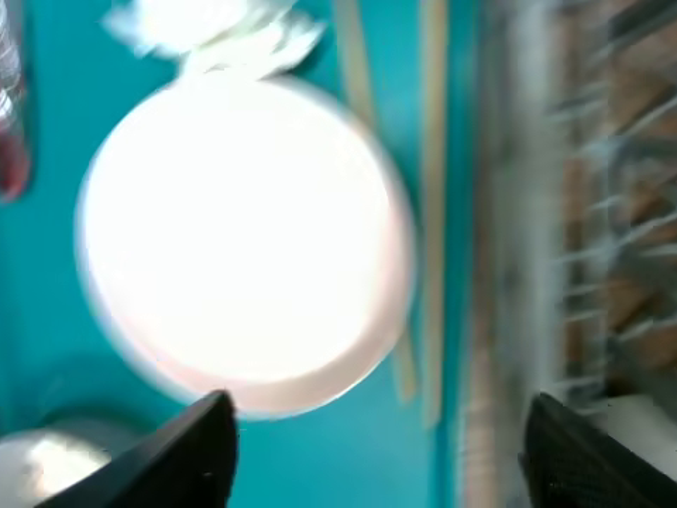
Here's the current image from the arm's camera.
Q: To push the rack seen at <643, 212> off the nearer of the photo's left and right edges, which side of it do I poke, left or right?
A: left
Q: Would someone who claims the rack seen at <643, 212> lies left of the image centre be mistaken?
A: yes
